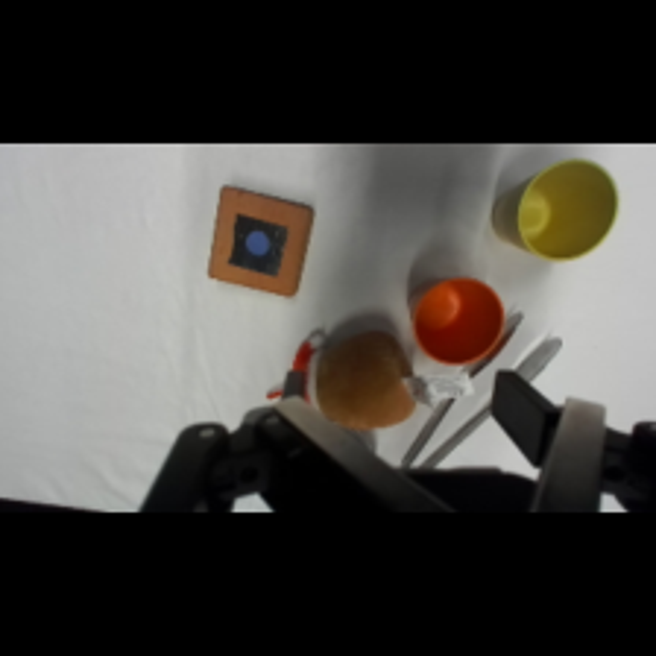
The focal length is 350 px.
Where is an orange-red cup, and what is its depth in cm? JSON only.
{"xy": [458, 317], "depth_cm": 38.1}
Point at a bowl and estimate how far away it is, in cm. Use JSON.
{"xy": [364, 379], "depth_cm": 34.7}
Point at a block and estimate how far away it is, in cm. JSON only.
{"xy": [262, 241], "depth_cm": 34.1}
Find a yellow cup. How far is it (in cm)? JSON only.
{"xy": [557, 209], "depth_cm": 35.3}
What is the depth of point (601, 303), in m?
0.386
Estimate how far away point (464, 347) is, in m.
0.347
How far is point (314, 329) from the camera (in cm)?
39.9
